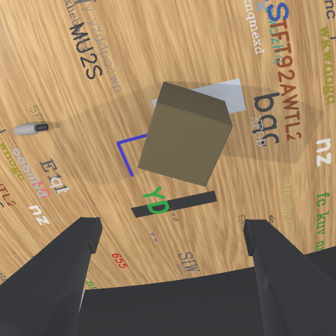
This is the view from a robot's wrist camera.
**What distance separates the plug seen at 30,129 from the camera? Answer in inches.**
8.5in

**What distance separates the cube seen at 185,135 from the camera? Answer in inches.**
6.7in

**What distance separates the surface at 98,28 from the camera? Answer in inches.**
7.1in

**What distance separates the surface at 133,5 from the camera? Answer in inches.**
6.8in

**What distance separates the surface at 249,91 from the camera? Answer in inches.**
7.8in

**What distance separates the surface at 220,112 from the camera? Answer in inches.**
7.0in

